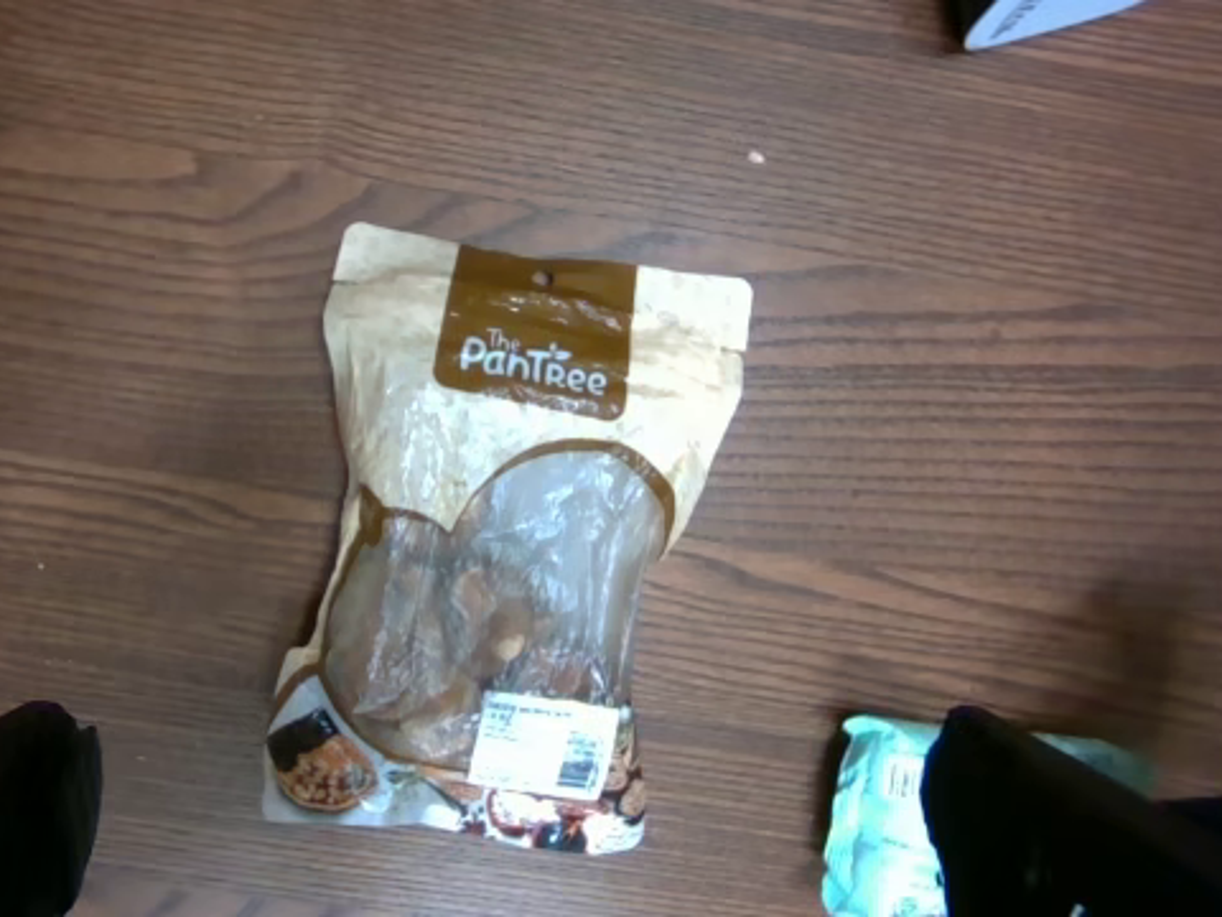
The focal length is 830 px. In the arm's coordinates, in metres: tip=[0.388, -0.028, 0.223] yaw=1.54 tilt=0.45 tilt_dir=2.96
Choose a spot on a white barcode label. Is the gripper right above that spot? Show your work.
White barcode label: pixel (546, 739)
Where the gripper would land: (445, 551)
Error right in the picture ≈ 0.037 m
Error up in the picture ≈ -0.067 m
Picture right, in the arm's axes = (cos(yaw), sin(yaw)) = (cos(1.54), sin(1.54)) = (0.031, 1.000)
Picture up, in the arm's axes = (-sin(yaw), cos(yaw)) = (-1.000, 0.031)
Move = error right * picture right + error up * picture up = 0.037 * (0.031, 1.000) + (-0.067) * (-1.000, 0.031) = (0.068, 0.035) m
Target = tip + move = (0.388, -0.028) + (0.068, 0.035) = (0.456, 0.007) m
Length of the move = sqrt(0.068^2 + 0.035^2) = 0.076 m
Lined up (within 0.02 m)? 0.076 >= 0.02, so no
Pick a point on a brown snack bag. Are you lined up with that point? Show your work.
Brown snack bag: pixel (540, 373)
Where the gripper would land: (445, 551)
Error right in the picture ≈ 0.034 m
Error up in the picture ≈ 0.064 m
Picture right, in the arm's axes = (cos(yaw), sin(yaw)) = (cos(1.54), sin(1.54)) = (0.031, 1.000)
Picture up, in the arm's axes = (-sin(yaw), cos(yaw)) = (-1.000, 0.031)
Move = error right * picture right + error up * picture up = 0.034 * (0.031, 1.000) + 0.064 * (-1.000, 0.031) = (-0.063, 0.036) m
Target = tip + move = (0.388, -0.028) + (-0.063, 0.036) = (0.325, 0.008) m
Length of the move = sqrt((-0.063)^2 + 0.036^2) = 0.073 m
Lined up (within 0.02 m)? 0.073 >= 0.02, so no
